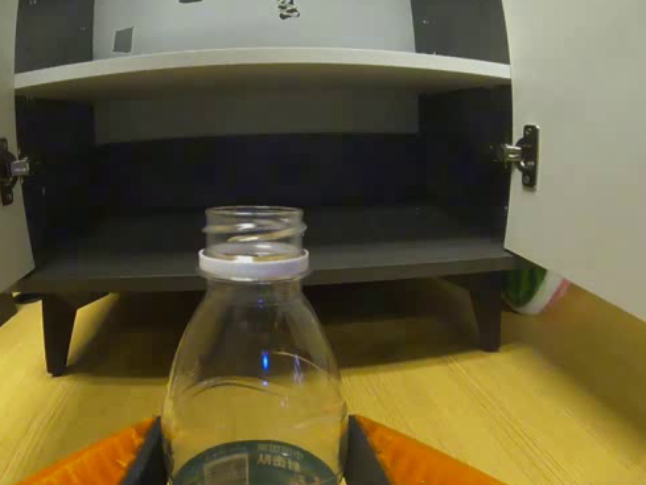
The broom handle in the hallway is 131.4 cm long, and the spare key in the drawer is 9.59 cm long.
Q: If I'm looking through this camera, how far away is the bottle @ x=254, y=410?
A: 10.5 cm
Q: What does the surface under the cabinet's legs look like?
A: Light yellowish wood grain
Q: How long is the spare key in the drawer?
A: 9.59 cm
Q: Is the dark bottom shelf @ x=373, y=249 nearer the camera than the spot at pixel x=9, y=107, or is it the reverse?
A: The spot at pixel x=9, y=107
Q: Not the pixel distance, the real one: how far is the bottle @ x=254, y=410 from the dark bottom shelf @ x=373, y=249?
A: 30.2 cm
Q: Let me know the depth of the spot at pixel x=591, y=360.
A: 40.0 cm
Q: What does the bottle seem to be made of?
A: Clear plastic
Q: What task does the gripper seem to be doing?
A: Moving a bottle, perhaps into the open cabinet
